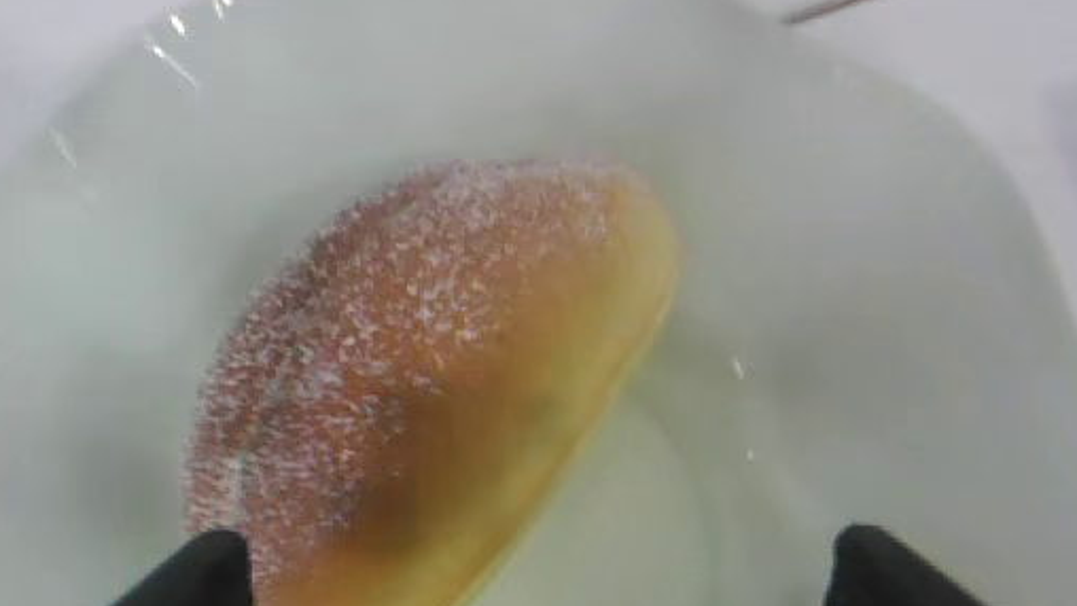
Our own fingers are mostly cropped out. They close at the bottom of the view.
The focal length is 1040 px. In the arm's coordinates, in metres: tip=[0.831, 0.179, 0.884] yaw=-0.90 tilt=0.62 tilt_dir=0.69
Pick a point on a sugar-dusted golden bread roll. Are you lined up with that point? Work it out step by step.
Sugar-dusted golden bread roll: pixel (433, 418)
Where the gripper would land if lowered straight down: (536, 600)
Gap right in the image ≈ -0.016 m
Gap up in the image ≈ 0.028 m
Image right, in the arm's axes = (cos(yaw), sin(yaw)) = (cos(-0.90), sin(-0.90)) = (0.622, -0.783)
Image up, in the arm's axes = (-sin(yaw), cos(yaw)) = (0.783, 0.622)
Move = gap right * image right + gap up * image up = -0.016 * (0.622, -0.783) + 0.028 * (0.783, 0.622) = (0.012, 0.030) m
New position = tip + move = (0.831, 0.179) + (0.012, 0.030) = (0.843, 0.209) m
Distance to move = sqrt(0.012^2 + 0.030^2) = 0.032 m
Lined up (within 0.02 m)? 0.032 >= 0.02, so no
